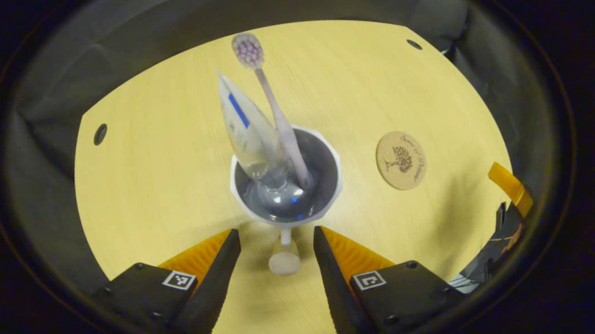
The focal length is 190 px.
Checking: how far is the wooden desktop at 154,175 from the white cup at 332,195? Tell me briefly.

Close to 27.8 cm.

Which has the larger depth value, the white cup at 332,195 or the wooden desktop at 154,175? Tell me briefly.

That would be the wooden desktop.

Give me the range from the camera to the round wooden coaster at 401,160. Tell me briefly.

It's 26.2 cm away.

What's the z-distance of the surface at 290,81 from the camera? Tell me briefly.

Its depth is about 29.0 cm.

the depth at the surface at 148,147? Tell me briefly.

About 24.0 cm.

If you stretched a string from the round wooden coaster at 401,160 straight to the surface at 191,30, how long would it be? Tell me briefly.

Around 56.8 cm.

